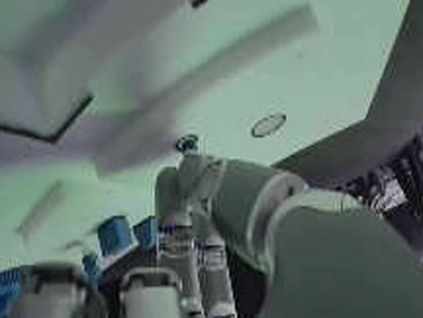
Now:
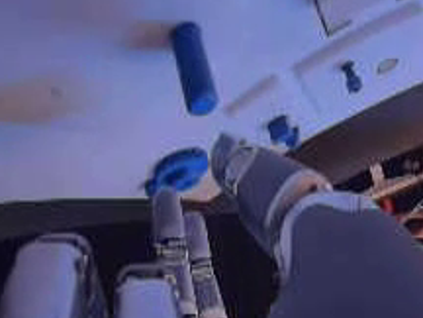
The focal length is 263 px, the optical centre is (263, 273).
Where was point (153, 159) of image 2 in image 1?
out of view
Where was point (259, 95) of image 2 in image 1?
[57, 210]
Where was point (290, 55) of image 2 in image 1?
[67, 158]
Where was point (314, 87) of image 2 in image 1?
[144, 179]
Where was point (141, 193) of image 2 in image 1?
out of view
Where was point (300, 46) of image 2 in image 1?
[74, 140]
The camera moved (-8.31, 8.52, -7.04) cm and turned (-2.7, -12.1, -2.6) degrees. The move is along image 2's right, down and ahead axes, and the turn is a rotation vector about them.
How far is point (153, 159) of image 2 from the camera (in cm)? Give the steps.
Match in image 1: out of view, so can't triangulate
Depth ~ 23.8 cm
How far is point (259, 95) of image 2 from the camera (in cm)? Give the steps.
Match in image 1: (57, 210)
Lens distortion: too large to triangulate
Depth ~ 21.0 cm
